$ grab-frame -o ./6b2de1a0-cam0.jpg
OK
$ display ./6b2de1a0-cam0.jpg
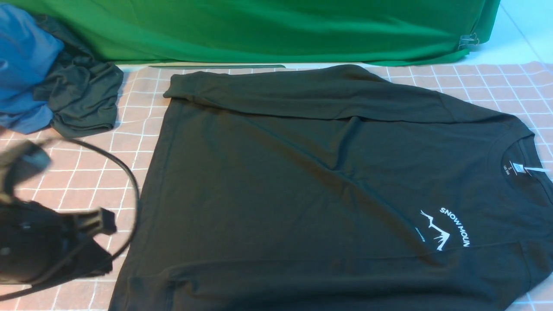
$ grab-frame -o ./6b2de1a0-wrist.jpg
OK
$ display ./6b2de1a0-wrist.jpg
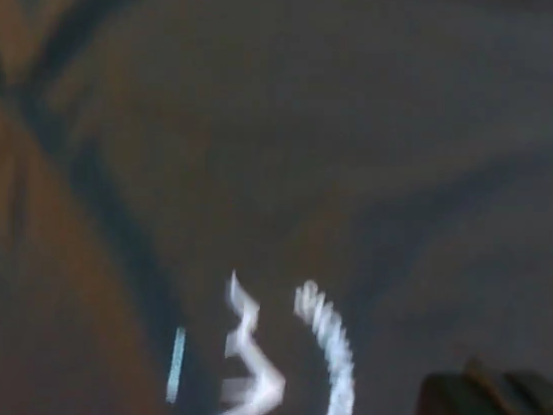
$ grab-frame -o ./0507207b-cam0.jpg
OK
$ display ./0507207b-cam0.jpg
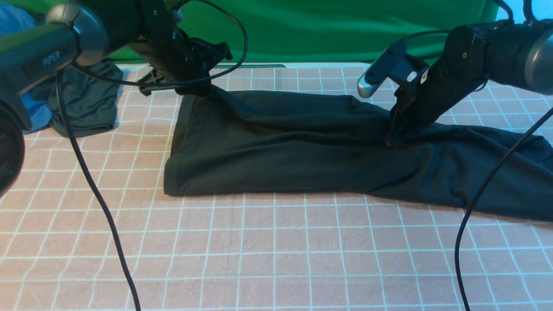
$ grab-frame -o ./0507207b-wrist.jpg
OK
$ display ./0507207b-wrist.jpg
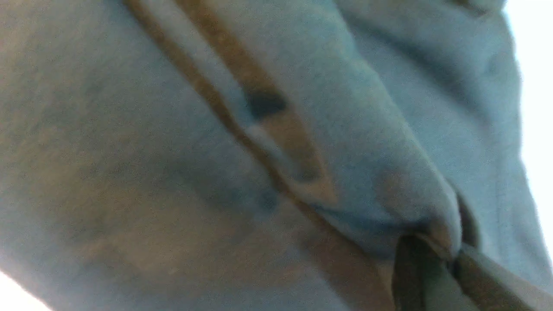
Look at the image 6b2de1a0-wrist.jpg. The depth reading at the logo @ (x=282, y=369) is 37 cm.
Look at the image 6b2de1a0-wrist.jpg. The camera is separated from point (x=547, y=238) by 40 cm.
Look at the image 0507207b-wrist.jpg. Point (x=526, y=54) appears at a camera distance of 18 cm.
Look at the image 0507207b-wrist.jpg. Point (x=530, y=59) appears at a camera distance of 18 cm.
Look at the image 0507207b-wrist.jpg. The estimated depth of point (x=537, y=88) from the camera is 18 cm.
